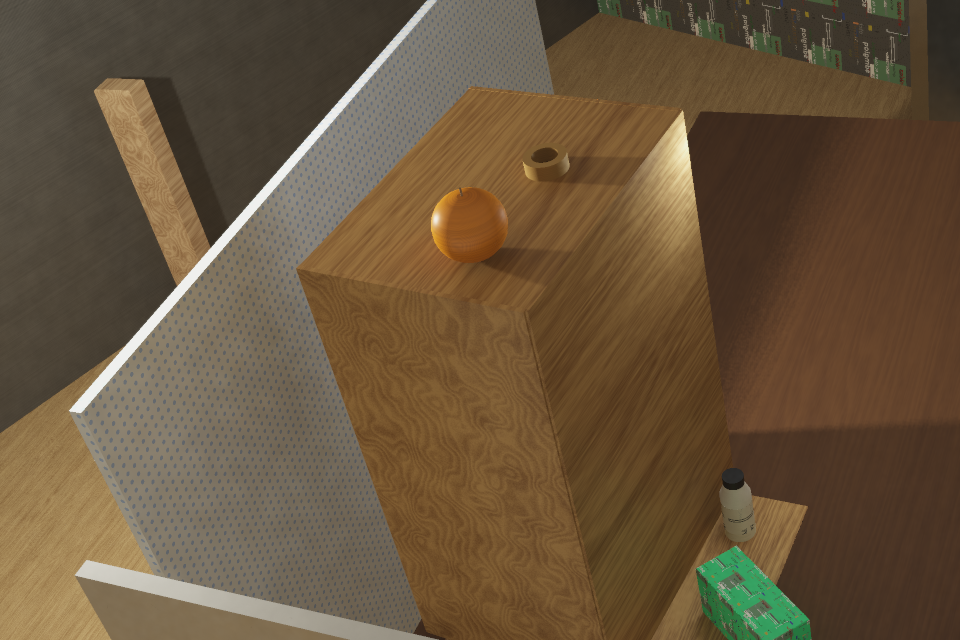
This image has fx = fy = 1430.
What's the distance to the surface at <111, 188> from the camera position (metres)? Estimated at 4.0 m.
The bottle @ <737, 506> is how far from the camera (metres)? Depth: 2.0 m.
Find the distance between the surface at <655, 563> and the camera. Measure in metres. Its depth is about 1.9 m.
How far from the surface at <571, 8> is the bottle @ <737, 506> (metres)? approx 3.4 m
